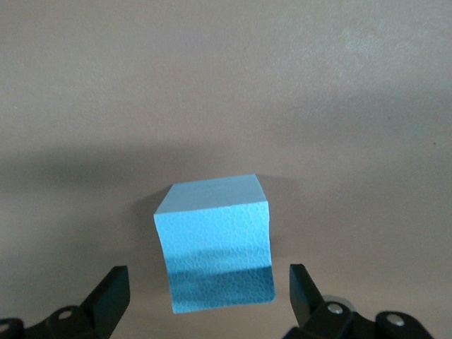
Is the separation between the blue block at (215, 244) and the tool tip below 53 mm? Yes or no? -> yes
